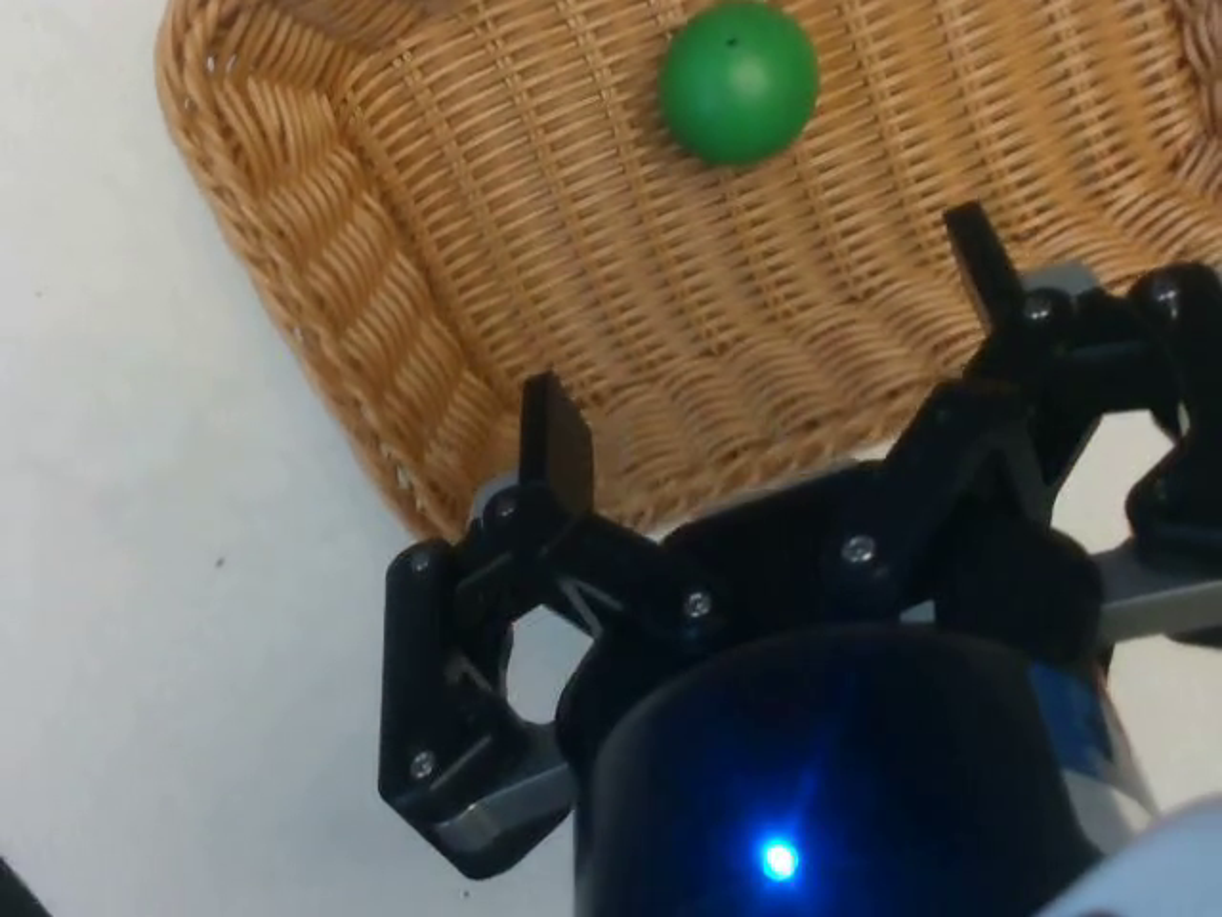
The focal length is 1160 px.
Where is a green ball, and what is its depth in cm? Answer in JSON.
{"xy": [739, 81], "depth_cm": 33.0}
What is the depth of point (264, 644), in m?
0.457
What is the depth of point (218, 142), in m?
0.305
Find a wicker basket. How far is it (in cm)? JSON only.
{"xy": [346, 308], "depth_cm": 33.6}
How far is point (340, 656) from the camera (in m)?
0.459
